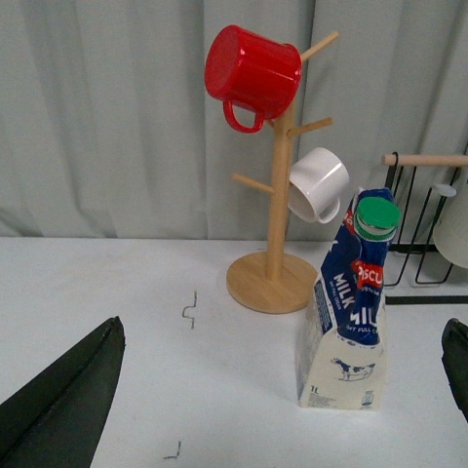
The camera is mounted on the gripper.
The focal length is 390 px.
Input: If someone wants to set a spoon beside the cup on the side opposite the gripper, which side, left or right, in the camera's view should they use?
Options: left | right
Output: right
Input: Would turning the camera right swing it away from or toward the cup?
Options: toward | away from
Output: toward
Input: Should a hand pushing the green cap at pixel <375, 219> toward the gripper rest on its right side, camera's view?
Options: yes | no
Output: yes
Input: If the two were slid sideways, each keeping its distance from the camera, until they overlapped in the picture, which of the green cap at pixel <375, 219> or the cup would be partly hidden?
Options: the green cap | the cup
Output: the cup
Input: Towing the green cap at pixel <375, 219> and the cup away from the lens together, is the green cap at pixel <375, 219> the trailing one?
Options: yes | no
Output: yes
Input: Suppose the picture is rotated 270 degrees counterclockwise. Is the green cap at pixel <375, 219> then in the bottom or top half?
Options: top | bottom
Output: bottom
